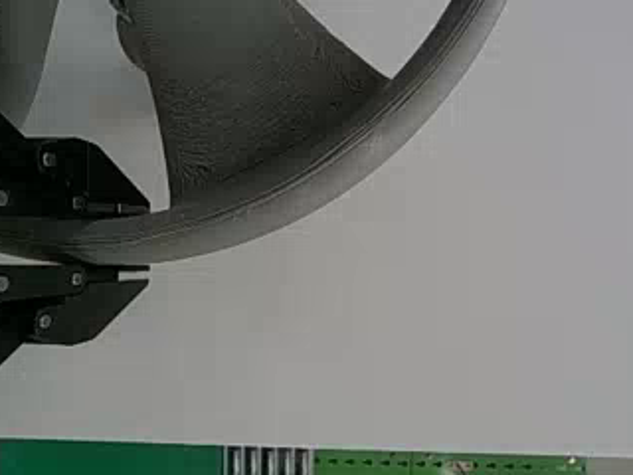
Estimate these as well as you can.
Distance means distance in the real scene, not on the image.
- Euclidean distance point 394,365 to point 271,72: 25 centimetres
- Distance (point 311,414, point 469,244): 18 centimetres
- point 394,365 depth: 32 centimetres
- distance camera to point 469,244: 32 centimetres
